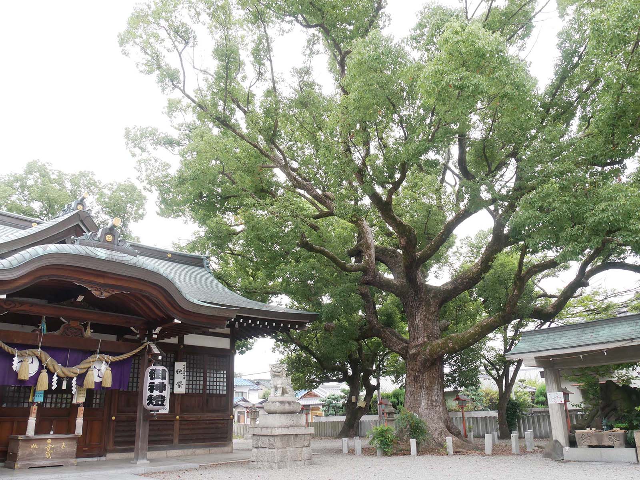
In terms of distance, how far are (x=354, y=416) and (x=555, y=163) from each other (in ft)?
42.9

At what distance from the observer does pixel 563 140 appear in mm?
10750

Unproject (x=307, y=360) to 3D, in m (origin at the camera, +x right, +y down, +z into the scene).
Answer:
(-0.55, 5.27, 19.83)

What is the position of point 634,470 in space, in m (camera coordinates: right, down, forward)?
(5.41, 3.97, 7.81)

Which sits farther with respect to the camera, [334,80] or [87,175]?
[87,175]

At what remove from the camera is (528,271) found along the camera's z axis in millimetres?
11250

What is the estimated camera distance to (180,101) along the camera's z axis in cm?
1753

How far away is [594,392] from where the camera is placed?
11.1 meters

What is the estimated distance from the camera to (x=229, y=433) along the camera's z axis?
11.7 m

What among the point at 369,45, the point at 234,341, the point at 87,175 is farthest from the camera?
the point at 87,175

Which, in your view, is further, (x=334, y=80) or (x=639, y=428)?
(x=334, y=80)

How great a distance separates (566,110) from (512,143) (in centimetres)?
182

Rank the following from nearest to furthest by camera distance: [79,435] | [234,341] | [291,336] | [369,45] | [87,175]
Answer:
[79,435] → [369,45] → [234,341] → [291,336] → [87,175]

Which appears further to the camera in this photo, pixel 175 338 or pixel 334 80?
pixel 334 80

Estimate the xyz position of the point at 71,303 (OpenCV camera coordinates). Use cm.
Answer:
(-479, 121, 874)

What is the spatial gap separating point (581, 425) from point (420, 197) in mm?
6974

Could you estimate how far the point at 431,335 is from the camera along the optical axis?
42.2ft

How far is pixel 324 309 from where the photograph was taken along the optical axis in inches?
509

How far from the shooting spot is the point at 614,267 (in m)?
10.7

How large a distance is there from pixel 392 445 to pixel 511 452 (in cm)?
317

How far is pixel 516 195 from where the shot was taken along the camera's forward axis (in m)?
11.0

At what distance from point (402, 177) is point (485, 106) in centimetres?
248

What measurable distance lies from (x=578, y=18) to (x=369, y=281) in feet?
27.5
